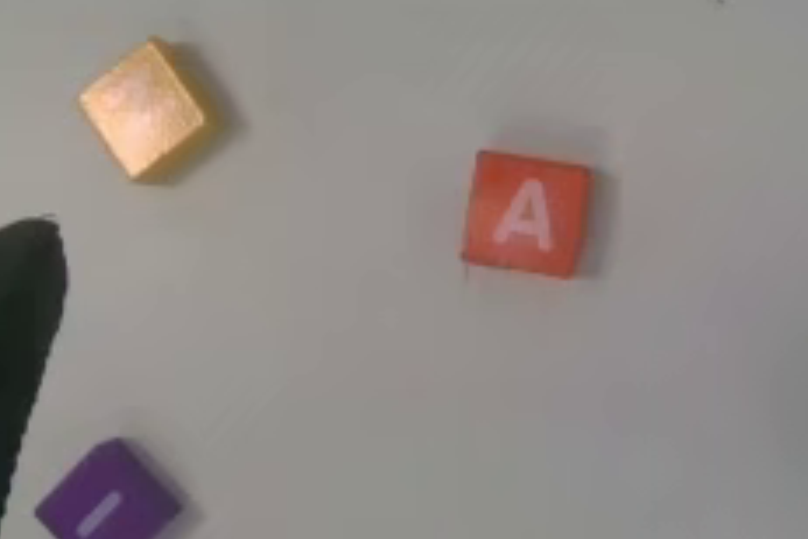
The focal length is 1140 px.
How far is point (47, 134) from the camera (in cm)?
33.9
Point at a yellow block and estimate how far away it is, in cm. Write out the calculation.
Pixel: (145, 110)
Edges: (117, 66), (180, 158)
Apparent size = sqrt((180 - 117)**2 + (158 - 66)**2) = 112 px
True size ~ 3.1 cm
Distance = focal length * true size / apparent size = 1140 * 3.1 / 112 = 31.6 cm
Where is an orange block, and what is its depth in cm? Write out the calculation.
Pixel: (533, 190)
Edges: (469, 205), (586, 224)
Apparent size = sqrt((586 - 469)**2 + (224 - 205)**2) = 119 px
True size ~ 3.1 cm
Distance = focal length * true size / apparent size = 1140 * 3.1 / 119 = 29.7 cm
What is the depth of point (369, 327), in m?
0.325
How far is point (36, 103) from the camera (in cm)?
33.9
